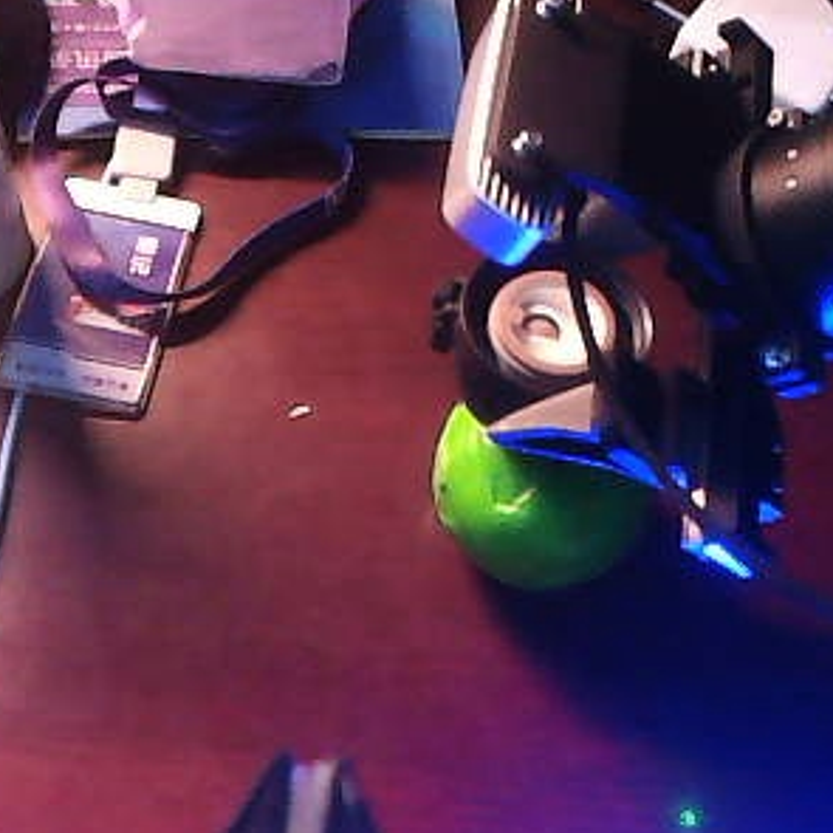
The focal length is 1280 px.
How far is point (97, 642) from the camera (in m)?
0.461
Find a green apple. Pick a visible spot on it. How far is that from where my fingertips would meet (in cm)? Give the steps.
Where the fingertips would meet: at (308, 779), depth ≈ 9.5 cm
Green apple: at (543, 523), depth ≈ 43.5 cm
Ahead = object depth - fingertip depth = 43.5 - 9.5 = 34.0 cm
Right of the fingertips ≈ 4.7 cm
Down from the fingertips ≈ 5.0 cm
Straight-line distance = sqrt(ahead^2 + right^2 + down^2) = sqrt(34.0^2 + 4.7^2 + 5.0^2) = 34.7 cm
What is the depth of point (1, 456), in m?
0.495
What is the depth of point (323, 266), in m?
0.562
